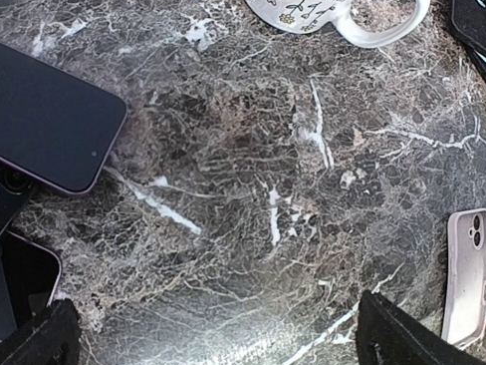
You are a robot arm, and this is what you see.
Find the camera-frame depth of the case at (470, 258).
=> Looks like 27.6 centimeters.
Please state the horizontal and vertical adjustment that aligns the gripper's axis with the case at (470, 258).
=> Go 27.3 centimeters right and 14.0 centimeters down.
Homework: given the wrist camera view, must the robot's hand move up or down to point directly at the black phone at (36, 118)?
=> Up from the camera's view.
